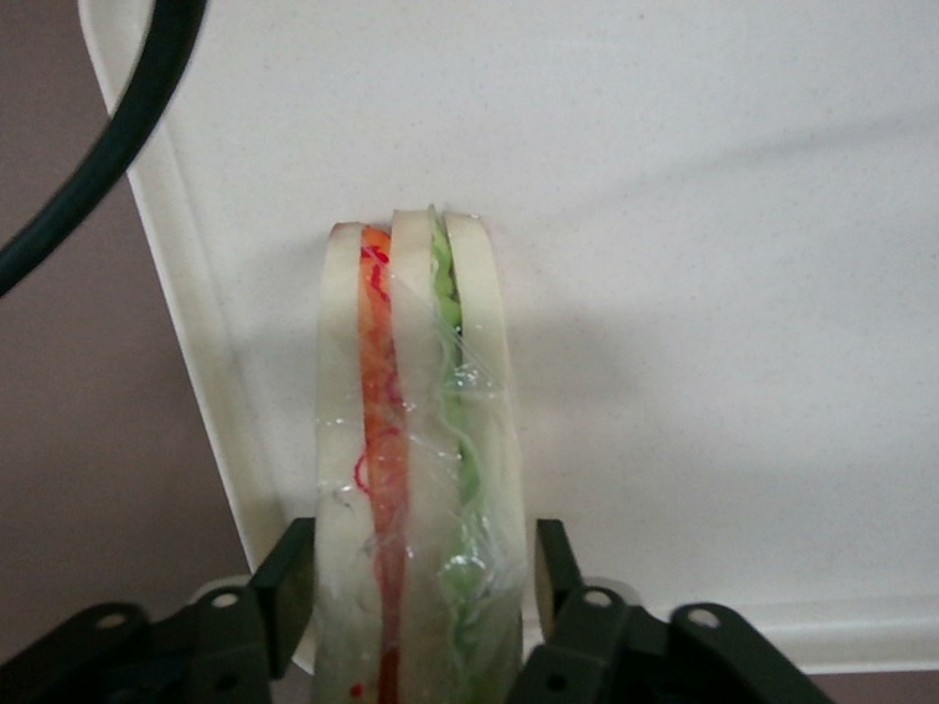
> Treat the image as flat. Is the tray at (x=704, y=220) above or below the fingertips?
The tray at (x=704, y=220) appears above the fingertips in the image.
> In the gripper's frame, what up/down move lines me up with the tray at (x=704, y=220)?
The gripper should go 91 mm up.
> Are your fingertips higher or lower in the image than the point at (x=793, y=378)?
The fingertips are lower in the image.
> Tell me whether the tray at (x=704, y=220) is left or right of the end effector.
The answer is right.
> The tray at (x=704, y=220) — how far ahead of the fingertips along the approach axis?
Around 17 mm forward.
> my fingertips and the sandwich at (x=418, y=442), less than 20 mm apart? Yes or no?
no
